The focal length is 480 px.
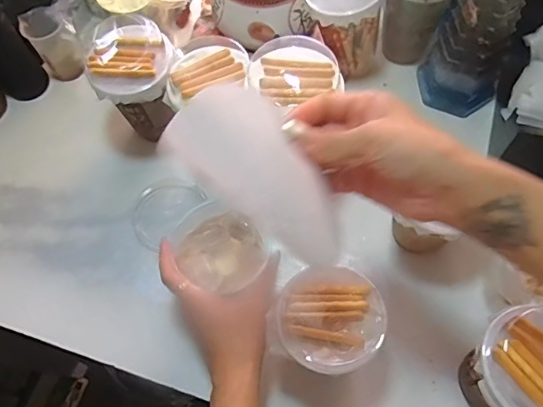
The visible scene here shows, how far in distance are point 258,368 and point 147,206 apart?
0.246 m

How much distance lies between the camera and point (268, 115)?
285 mm

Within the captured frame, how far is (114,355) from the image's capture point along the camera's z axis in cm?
49.5

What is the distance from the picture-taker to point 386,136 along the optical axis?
0.915ft

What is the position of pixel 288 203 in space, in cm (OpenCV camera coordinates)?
(1.0, 0.0, 27.9)

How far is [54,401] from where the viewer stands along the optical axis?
3.619 ft

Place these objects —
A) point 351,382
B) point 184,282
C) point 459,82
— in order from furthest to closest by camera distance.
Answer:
point 459,82 → point 351,382 → point 184,282

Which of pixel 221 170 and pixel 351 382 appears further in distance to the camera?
pixel 351 382

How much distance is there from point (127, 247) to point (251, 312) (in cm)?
20.1

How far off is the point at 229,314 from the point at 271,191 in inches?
6.84

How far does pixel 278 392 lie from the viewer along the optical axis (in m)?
0.470

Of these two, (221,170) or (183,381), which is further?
(183,381)

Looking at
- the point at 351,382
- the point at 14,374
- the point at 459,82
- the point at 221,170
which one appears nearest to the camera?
the point at 221,170

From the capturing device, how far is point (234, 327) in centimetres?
40.7

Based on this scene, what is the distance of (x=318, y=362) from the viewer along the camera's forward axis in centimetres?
38.1

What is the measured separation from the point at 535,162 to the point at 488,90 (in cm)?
9.4

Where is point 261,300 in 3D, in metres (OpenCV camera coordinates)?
(-0.009, 0.086, 0.419)

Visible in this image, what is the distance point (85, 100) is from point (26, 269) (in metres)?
0.213

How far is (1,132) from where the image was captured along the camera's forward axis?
1.970ft

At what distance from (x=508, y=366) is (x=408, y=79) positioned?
382mm

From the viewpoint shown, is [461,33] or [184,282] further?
[461,33]

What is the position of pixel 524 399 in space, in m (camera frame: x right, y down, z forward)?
(0.183, 0.142, 0.344)

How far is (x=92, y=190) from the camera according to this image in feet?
1.857
